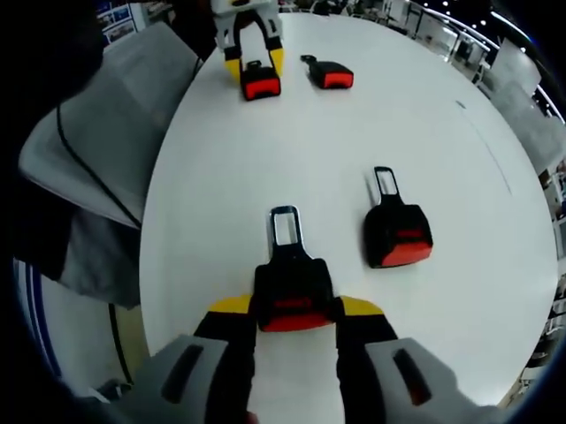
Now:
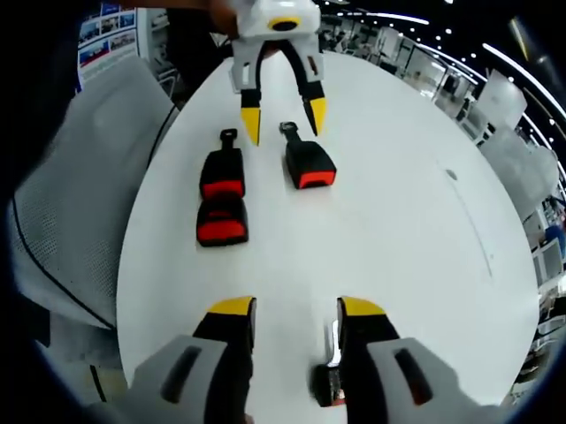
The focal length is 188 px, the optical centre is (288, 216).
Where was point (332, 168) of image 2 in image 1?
[349, 71]
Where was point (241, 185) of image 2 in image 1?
[278, 83]
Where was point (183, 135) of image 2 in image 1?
[214, 72]
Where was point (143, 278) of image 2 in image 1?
[182, 160]
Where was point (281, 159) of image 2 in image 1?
[306, 75]
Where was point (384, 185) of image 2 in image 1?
[396, 95]
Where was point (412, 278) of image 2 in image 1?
[435, 158]
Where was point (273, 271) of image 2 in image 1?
[310, 134]
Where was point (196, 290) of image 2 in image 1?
[238, 154]
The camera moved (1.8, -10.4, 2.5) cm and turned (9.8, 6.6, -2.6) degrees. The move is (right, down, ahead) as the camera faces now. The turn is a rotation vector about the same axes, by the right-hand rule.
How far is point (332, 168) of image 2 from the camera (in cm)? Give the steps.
Same point in image 1: (349, 71)
Lens distortion: too large to triangulate
Depth ≈ 20.8 cm
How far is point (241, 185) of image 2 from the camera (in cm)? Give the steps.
Same point in image 1: (278, 83)
Lens distortion: too large to triangulate
Depth ≈ 19.4 cm
